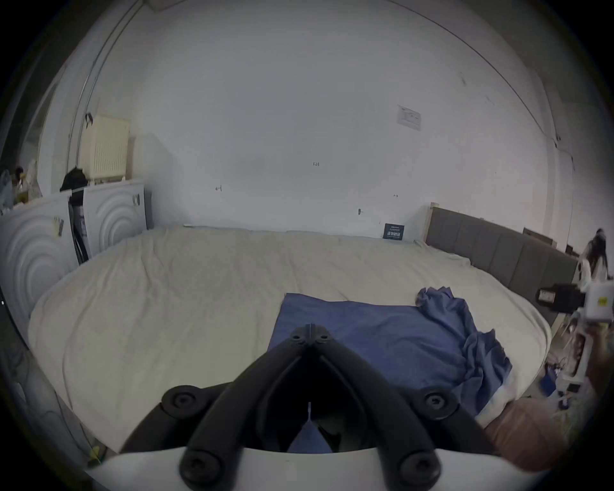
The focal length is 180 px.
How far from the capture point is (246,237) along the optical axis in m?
0.944

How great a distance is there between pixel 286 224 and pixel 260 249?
0.454 meters

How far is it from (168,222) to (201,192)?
1.288ft

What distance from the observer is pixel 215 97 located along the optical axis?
881mm

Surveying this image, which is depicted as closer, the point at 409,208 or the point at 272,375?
the point at 272,375

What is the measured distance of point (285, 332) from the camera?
0.359 m

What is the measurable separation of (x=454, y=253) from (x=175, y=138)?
2062 mm

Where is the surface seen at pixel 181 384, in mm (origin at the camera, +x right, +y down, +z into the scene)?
(-211, 231, 197)

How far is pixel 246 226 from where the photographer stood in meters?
1.204

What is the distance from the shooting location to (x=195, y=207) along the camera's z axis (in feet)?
3.715

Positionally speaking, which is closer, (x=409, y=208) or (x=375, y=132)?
(x=375, y=132)

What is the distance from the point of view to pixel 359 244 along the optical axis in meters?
1.026

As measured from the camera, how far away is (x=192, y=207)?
112.9 centimetres

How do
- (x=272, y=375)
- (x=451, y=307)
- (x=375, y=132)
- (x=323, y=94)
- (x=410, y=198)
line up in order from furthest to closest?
(x=410, y=198) > (x=375, y=132) > (x=323, y=94) > (x=451, y=307) > (x=272, y=375)

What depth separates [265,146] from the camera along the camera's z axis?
104.6 cm

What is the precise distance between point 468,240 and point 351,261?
762 millimetres

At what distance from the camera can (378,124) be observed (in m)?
1.033

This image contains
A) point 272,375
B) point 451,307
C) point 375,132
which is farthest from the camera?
point 375,132

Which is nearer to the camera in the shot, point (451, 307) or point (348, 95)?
point (451, 307)

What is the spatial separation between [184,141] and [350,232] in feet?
4.515

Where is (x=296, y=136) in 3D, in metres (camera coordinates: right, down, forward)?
(-0.067, -0.713, 1.040)

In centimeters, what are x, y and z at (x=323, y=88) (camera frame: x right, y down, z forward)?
(10.9, -106.7, 92.9)

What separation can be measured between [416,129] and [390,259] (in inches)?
42.26
